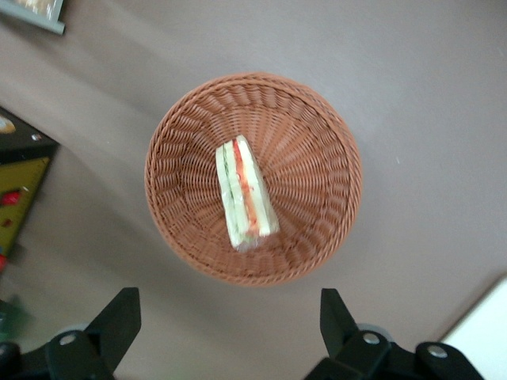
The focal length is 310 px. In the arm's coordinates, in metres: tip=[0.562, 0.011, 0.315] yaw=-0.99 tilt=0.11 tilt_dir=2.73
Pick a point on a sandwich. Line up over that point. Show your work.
Sandwich: at (246, 194)
Spot straight below the gripper: (260, 197)
Error right in the image ≈ -0.017 m
Error up in the image ≈ 0.003 m
Image right, in the arm's axes = (cos(yaw), sin(yaw)) = (cos(-0.99), sin(-0.99)) = (0.549, -0.836)
Image up, in the arm's axes = (-sin(yaw), cos(yaw)) = (0.836, 0.549)
Move = error right × image right + error up × image up = -0.017 × (0.549, -0.836) + 0.003 × (0.836, 0.549) = (-0.007, 0.016) m
Goal = tip + move = (0.562, 0.011) + (-0.007, 0.016) = (0.555, 0.027) m
Length of the move = √((-0.007)² + 0.016²) = 0.017 m
Already lined up (within 0.02 m)? 0.017 < 0.02, so yes
